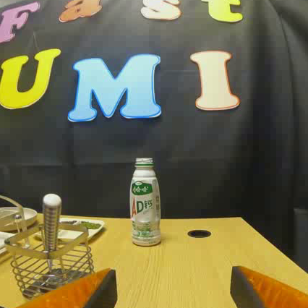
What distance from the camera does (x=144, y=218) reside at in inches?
17.29

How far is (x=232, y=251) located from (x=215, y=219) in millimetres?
274

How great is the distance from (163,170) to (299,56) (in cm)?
72.3

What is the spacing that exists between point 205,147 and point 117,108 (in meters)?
0.344

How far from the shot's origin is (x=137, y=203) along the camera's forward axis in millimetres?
443

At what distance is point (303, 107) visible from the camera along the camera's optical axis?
2.278 ft

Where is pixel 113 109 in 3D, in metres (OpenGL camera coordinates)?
(-0.147, 0.184, -0.828)

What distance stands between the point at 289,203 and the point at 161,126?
0.542m

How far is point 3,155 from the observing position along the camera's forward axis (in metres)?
0.821

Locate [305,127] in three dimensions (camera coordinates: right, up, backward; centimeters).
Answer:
(50.6, 11.7, -68.2)

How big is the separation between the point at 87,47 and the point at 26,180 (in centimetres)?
64.4

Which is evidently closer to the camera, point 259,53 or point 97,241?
point 97,241

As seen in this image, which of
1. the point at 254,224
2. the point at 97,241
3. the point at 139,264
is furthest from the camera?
the point at 254,224

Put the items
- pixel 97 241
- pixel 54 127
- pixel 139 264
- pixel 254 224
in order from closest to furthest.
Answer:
pixel 139 264
pixel 97 241
pixel 254 224
pixel 54 127

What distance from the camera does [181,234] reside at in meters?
0.506

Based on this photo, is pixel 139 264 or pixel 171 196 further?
pixel 171 196

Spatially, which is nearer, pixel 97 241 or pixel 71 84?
pixel 97 241

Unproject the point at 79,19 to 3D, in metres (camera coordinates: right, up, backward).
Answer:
(-0.354, 0.708, -0.876)

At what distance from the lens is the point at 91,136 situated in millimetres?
822

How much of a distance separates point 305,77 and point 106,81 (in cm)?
73.0

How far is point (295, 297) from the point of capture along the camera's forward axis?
0.080 metres

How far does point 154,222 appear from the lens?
44.7cm

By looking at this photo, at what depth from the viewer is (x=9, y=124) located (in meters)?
0.833
